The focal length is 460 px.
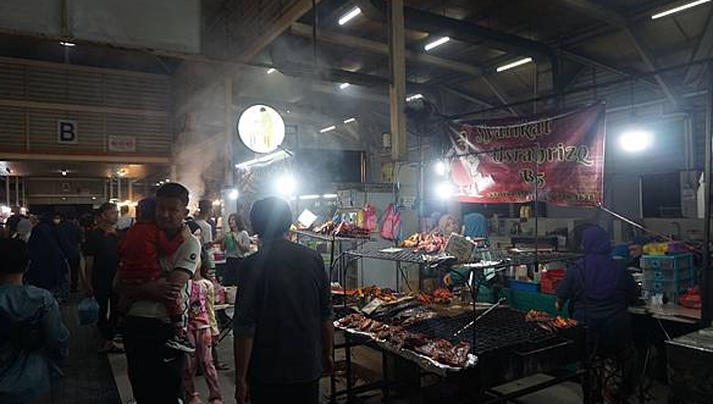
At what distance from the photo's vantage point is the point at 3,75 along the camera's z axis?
1185 centimetres

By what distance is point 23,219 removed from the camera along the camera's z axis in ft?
35.4

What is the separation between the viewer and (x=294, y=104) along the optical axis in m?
14.0

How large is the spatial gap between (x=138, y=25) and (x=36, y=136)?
24.5ft

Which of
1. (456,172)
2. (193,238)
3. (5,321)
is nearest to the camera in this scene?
(5,321)

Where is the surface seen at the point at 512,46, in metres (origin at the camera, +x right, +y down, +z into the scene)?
(3.28, -3.26, 9.68)

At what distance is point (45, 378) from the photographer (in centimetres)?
286

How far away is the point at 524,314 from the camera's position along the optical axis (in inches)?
181

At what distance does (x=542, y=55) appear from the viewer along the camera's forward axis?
10.3m

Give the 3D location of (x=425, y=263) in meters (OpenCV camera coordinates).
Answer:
(0.56, 0.50, 3.74)

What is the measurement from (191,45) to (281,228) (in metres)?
5.82

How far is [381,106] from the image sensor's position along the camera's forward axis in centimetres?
1486

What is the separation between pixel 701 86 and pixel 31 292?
12683 millimetres

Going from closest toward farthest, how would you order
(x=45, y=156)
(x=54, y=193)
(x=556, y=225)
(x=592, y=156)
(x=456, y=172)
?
(x=592, y=156) < (x=456, y=172) < (x=556, y=225) < (x=45, y=156) < (x=54, y=193)

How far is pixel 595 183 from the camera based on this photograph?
14.7ft

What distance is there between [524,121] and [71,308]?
374 inches

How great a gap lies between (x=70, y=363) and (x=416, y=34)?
29.7 ft

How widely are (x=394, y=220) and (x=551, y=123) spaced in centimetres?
336

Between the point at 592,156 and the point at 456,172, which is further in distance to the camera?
the point at 456,172

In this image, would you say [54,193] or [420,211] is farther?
[54,193]

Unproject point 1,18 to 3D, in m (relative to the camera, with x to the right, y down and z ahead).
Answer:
(-4.63, -2.39, 6.01)

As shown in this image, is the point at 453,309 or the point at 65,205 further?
the point at 65,205

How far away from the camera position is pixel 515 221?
12.0 m
